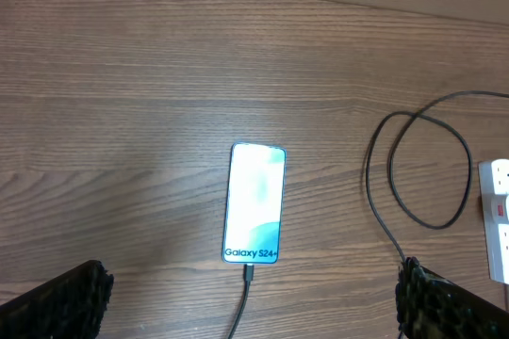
**Question:** At what distance from the camera does the phone seen at [257, 170] appear?
Options: 647 millimeters | 416 millimeters | 267 millimeters
**Answer:** 416 millimeters

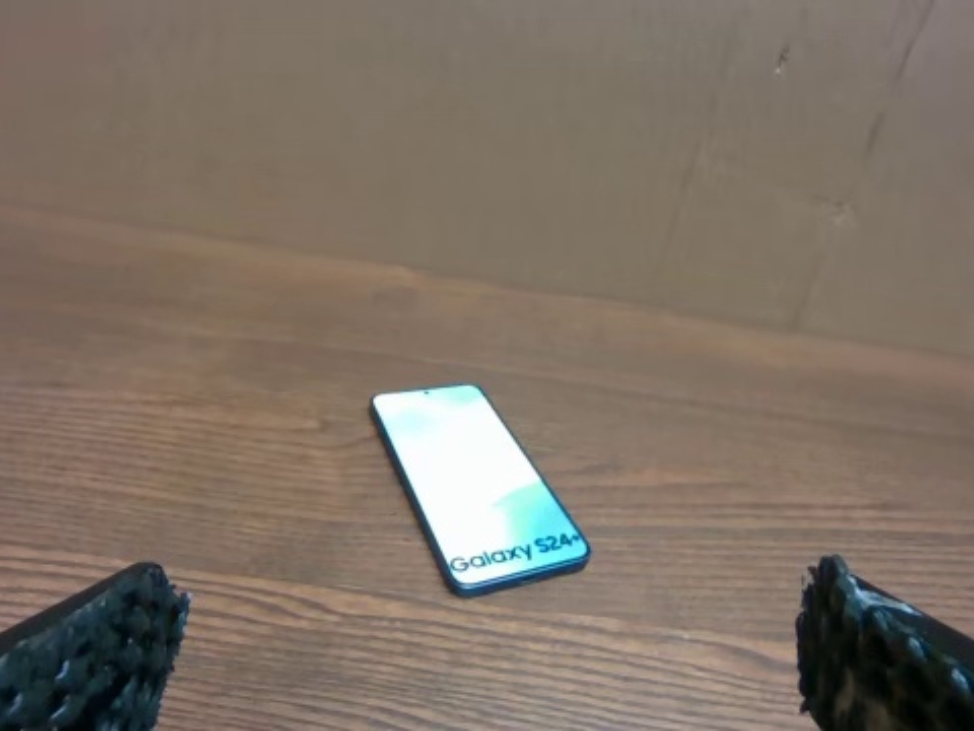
**Question:** At what distance from the camera does the phone seen at [508, 541] appear?
Options: 573 millimeters | 327 millimeters | 1758 millimeters | 1003 millimeters
**Answer:** 327 millimeters

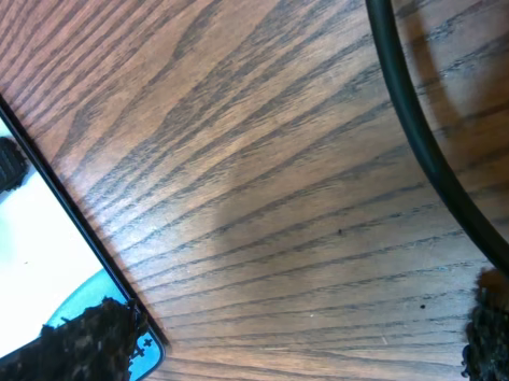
**Question:** At what distance from the camera does the phone seen at [43, 273] appear?
Options: 199 millimeters | 357 millimeters
**Answer:** 199 millimeters

